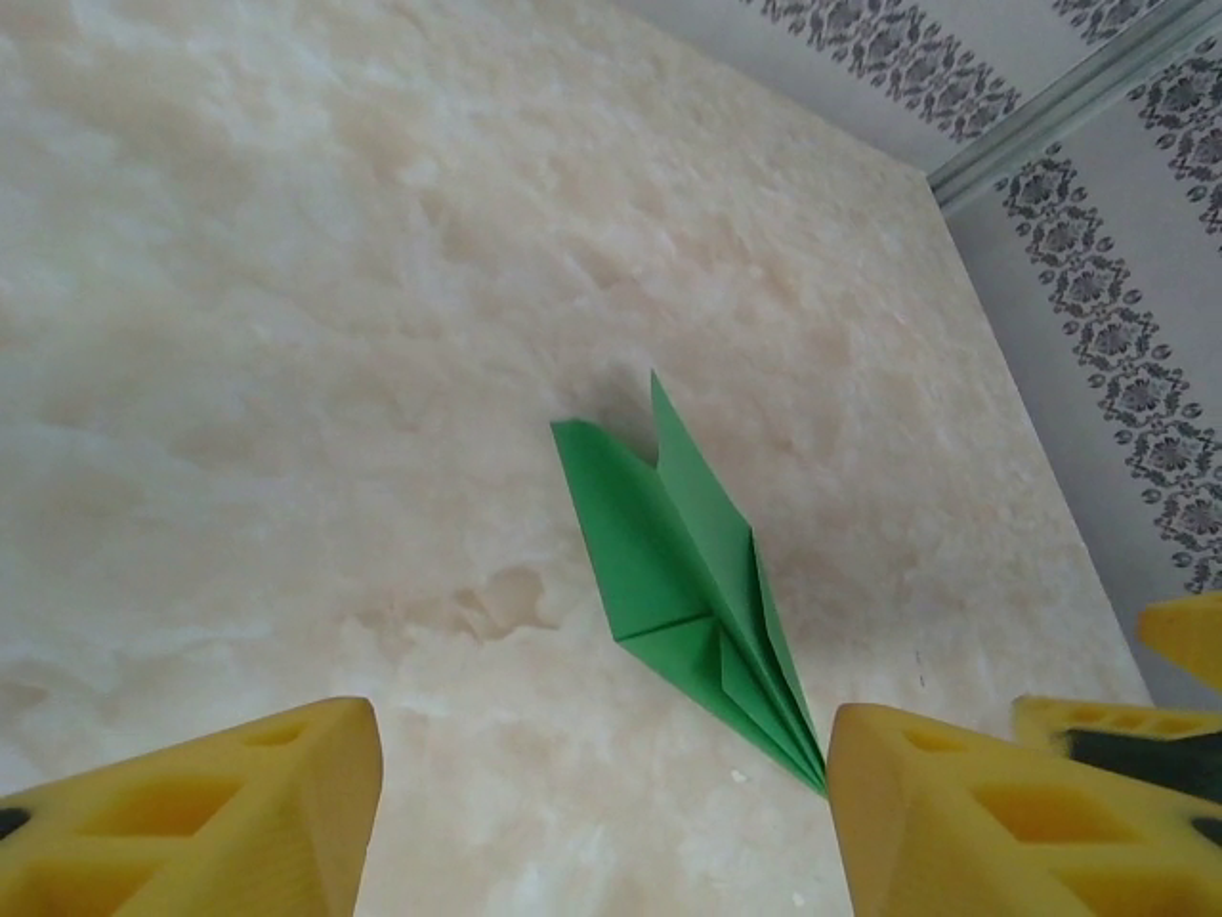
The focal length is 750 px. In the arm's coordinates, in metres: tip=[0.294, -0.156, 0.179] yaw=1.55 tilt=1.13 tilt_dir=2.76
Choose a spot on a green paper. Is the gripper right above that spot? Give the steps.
Green paper: at (680, 581)
Where the gripper would land: (242, 835)
Error right in the image ~ 0.159 m
Error up in the image ~ 0.113 m
Image right, in the arm's axes = (cos(yaw), sin(yaw)) = (cos(1.55), sin(1.55)) = (0.021, 1.000)
Image up, in the arm's axes = (-sin(yaw), cos(yaw)) = (-1.000, 0.021)
Move = error right * image right + error up * image up = 0.159 * (0.021, 1.000) + 0.113 * (-1.000, 0.021) = (-0.110, 0.161) m
Target = tip + move = (0.294, -0.156) + (-0.110, 0.161) = (0.184, 0.005) m
Length of the move = sqrt((-0.110)**2 + 0.161**2) = 0.195 m
Lined up (within 0.02 m)? 0.195 >= 0.02, so no
